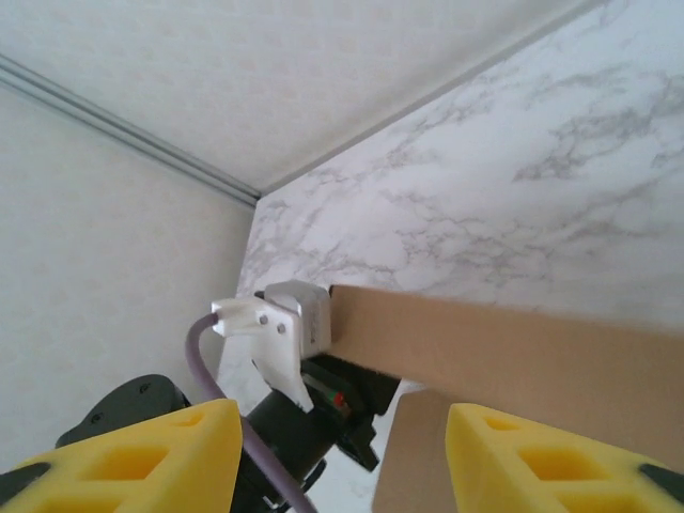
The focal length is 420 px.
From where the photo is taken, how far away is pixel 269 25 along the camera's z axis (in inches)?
20.51

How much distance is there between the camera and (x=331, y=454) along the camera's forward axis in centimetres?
47.3

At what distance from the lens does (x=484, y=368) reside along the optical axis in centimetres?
21.7

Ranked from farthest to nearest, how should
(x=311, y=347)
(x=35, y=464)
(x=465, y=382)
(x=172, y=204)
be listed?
(x=172, y=204) > (x=311, y=347) > (x=465, y=382) > (x=35, y=464)

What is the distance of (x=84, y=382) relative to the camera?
2.120 feet

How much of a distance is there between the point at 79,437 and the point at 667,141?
17.45 inches

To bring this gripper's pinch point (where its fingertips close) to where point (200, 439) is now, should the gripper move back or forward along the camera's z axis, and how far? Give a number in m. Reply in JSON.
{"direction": "back", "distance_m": 0.022}

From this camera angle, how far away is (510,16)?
476 millimetres

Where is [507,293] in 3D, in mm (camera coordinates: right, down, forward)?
(151, 30, 383)

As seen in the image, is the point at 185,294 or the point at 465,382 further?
the point at 185,294

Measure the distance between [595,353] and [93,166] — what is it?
0.78 meters

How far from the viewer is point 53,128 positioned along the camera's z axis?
26.97 inches

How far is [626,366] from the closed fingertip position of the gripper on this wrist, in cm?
15.8

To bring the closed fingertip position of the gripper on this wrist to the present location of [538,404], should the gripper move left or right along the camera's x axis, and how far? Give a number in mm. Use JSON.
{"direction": "right", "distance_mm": 94}

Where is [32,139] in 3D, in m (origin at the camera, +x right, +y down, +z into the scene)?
(-0.490, -0.191, 0.661)

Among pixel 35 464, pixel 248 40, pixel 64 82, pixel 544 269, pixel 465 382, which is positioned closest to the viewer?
pixel 35 464

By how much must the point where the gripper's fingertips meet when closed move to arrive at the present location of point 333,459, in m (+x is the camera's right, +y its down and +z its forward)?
(-0.009, 0.186, 0.375)

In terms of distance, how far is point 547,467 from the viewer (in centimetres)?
7.1

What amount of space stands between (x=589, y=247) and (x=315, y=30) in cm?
40.4

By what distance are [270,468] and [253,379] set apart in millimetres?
455

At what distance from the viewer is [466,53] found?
1.736 ft

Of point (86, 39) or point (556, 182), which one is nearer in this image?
point (556, 182)

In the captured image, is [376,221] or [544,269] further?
[376,221]

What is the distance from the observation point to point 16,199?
2.076ft

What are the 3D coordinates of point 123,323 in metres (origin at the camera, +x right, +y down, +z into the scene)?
(-0.367, 0.106, 0.703)

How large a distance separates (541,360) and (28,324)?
0.69 metres

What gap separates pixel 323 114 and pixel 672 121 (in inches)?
18.26
